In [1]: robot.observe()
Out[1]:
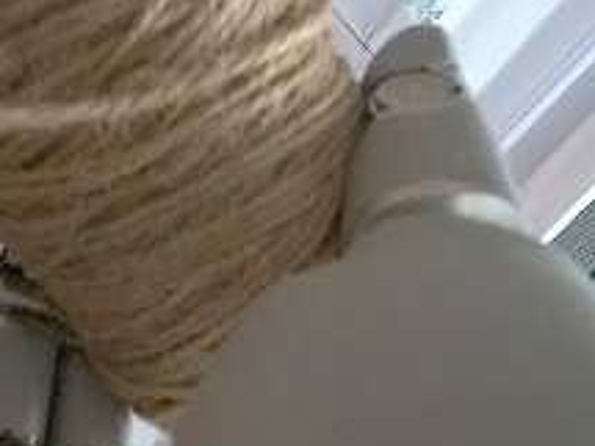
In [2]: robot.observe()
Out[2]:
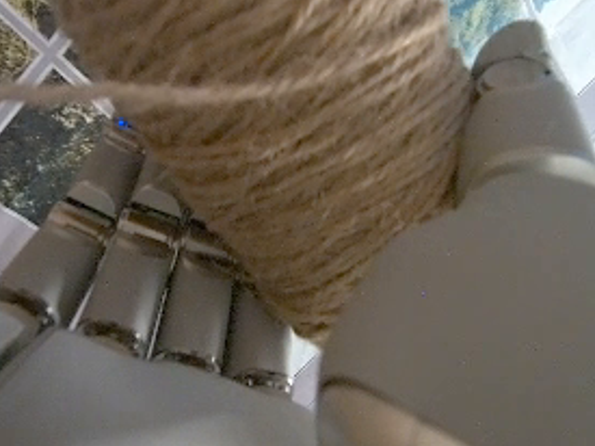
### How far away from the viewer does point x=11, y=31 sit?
13.4 in

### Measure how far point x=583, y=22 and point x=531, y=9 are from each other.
2.7 in

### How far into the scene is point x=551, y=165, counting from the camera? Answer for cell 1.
33.7 in

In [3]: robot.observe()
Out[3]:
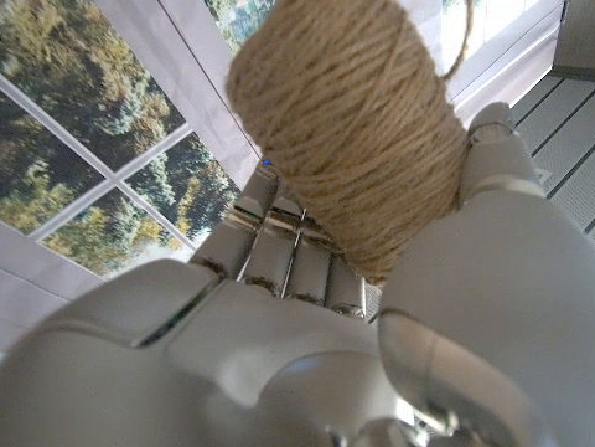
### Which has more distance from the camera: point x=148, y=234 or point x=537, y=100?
Point x=537, y=100

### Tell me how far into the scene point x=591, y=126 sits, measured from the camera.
49.4 in

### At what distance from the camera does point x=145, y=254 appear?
18.7 in

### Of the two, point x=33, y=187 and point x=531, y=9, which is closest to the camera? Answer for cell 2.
Point x=33, y=187

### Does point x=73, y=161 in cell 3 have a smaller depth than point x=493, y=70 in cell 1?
Yep

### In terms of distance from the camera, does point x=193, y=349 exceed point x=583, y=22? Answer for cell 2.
Nope

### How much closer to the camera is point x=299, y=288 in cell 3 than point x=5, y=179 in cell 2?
10.8 in

